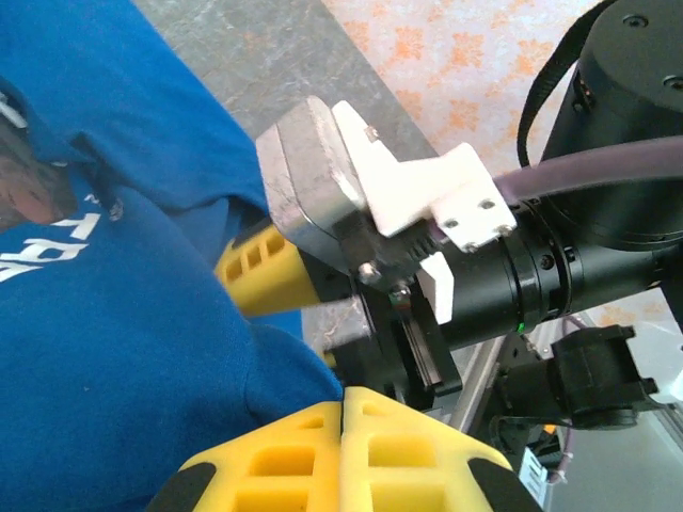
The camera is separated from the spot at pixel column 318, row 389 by 150 mm.
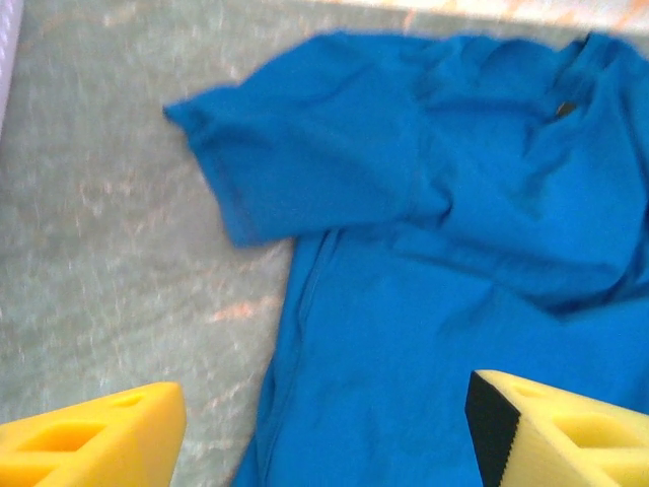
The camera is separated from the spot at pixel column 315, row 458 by 233 mm.
